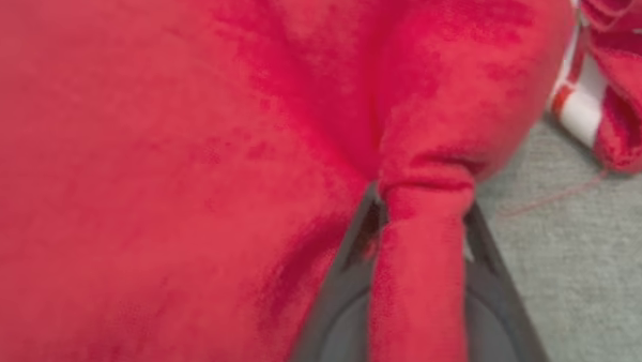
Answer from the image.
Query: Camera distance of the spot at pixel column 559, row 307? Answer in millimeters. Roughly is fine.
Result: about 105 millimetres
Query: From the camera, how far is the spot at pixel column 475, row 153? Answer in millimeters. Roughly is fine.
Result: about 84 millimetres
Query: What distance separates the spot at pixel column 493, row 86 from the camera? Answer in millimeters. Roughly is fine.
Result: about 83 millimetres
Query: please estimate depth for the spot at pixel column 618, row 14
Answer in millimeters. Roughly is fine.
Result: about 116 millimetres
